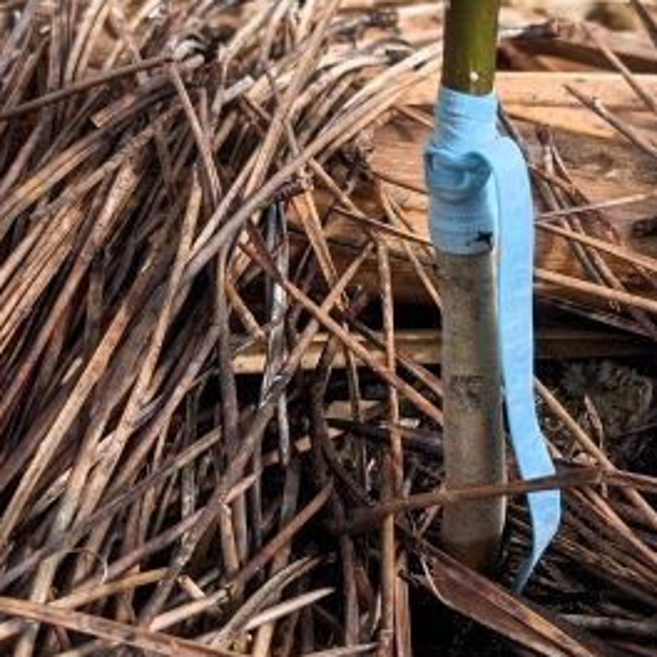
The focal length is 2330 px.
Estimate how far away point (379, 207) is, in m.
0.377
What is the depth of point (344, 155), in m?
0.381
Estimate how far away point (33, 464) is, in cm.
32.6
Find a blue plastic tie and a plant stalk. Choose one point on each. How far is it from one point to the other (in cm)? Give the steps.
Blue plastic tie: at (503, 227), depth ≈ 30.7 cm
Plant stalk: at (476, 38), depth ≈ 30.1 cm
Gap across the image ≈ 2.5 cm
Depth gap = 30.7 - 30.1 = 0.6 cm
Total distance = √(gap across the image² + depth gap²) = √(2.5² + 0.6²) = 2.6 cm
